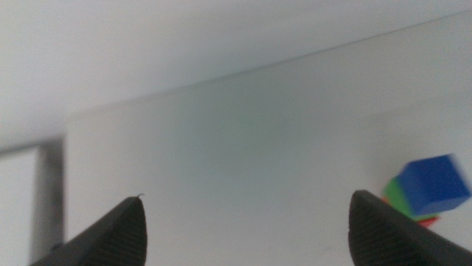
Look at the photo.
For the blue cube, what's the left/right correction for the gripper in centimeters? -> Around 21.4 cm to the right.
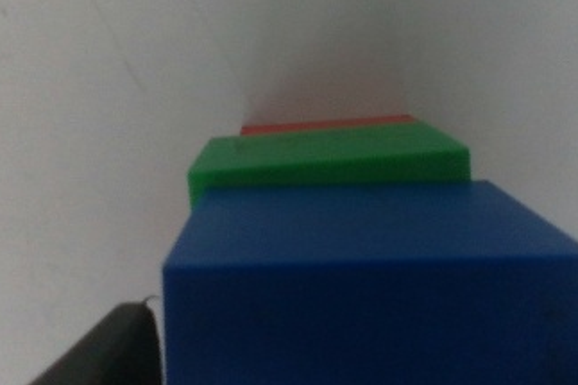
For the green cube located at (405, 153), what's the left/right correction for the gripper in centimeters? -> Around 1.3 cm to the right.
